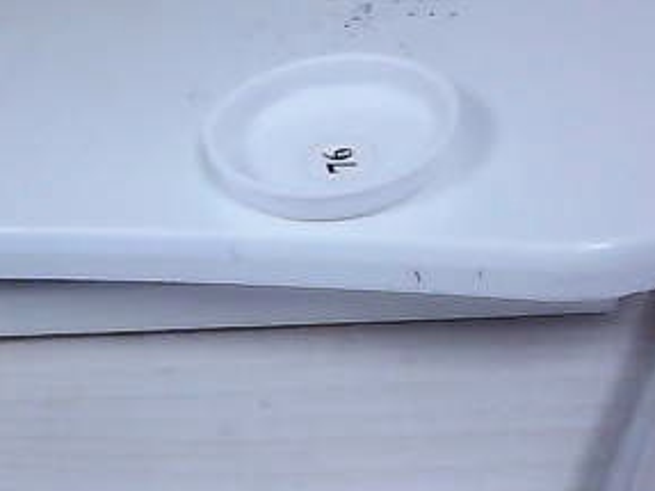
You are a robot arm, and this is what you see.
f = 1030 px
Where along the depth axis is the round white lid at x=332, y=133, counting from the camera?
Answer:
0.282 m
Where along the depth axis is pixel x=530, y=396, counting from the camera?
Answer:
0.288 m
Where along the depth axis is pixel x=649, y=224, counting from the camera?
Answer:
0.247 m
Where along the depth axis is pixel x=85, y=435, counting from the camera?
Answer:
0.285 m
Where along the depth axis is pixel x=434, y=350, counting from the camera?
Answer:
0.303 m
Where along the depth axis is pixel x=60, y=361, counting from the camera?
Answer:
0.308 m
